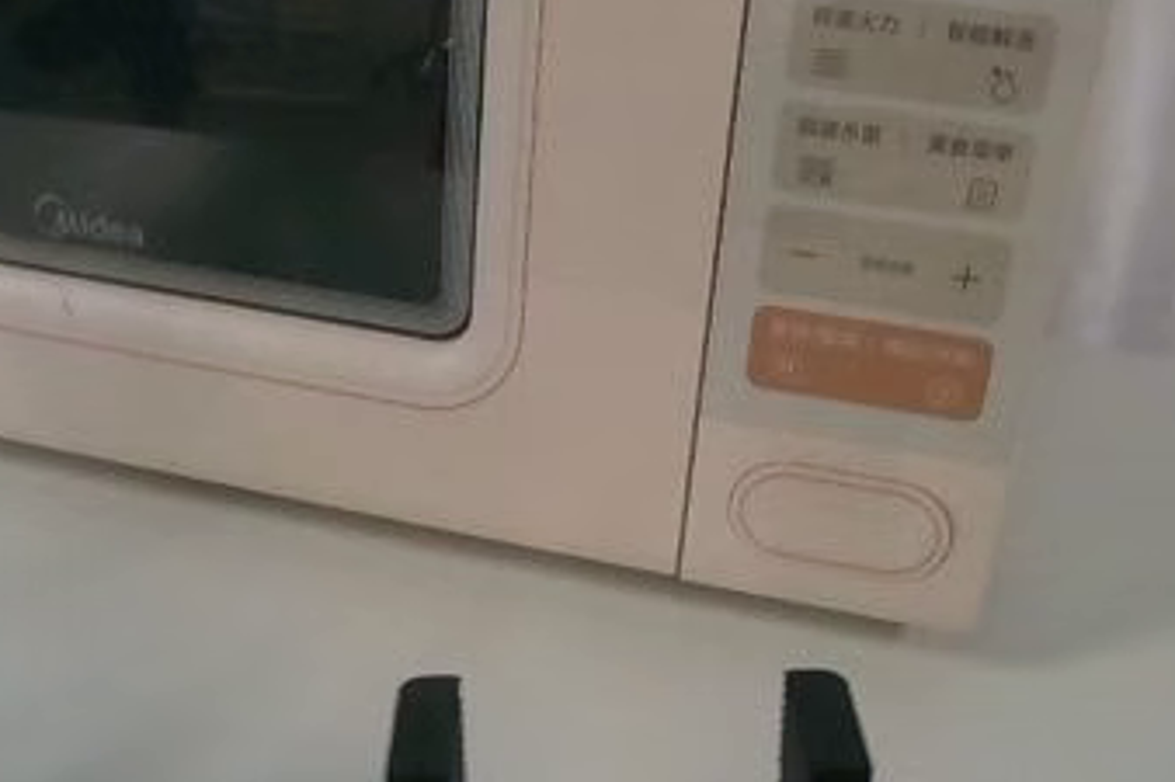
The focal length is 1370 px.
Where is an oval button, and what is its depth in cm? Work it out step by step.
Location: (839, 523)
Opposite edges: (732, 502), (955, 537)
Span in pixels = √((955 − 732)² + (537 − 502)²) = 226 px
Real span ≈ 5.8 cm
Distance from the camera = focal length × real span ÷ span in pixels = 1370 × 5.8 ÷ 226 = 35.2 cm
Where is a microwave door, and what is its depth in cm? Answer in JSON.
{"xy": [112, 67], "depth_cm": 37.2}
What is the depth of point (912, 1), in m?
0.309
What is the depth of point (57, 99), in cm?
38.0
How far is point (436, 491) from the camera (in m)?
0.390
